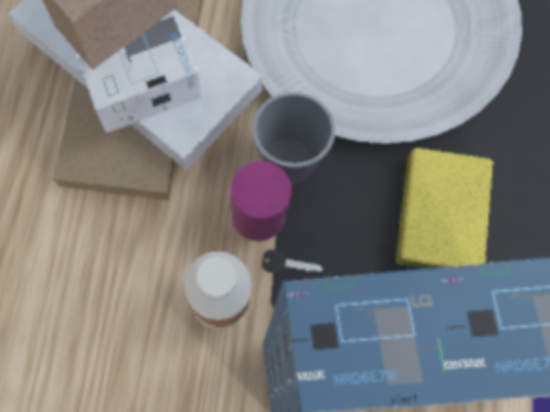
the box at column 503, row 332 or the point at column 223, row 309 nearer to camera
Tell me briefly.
Going with the box at column 503, row 332.

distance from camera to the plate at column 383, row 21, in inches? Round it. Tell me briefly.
Roughly 28 in from the viewpoint.

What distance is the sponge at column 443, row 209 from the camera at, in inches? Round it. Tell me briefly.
Around 25 in.

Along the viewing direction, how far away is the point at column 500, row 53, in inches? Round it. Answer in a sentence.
Its depth is about 28 in.

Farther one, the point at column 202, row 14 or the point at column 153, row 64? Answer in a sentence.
The point at column 202, row 14 sits farther back.

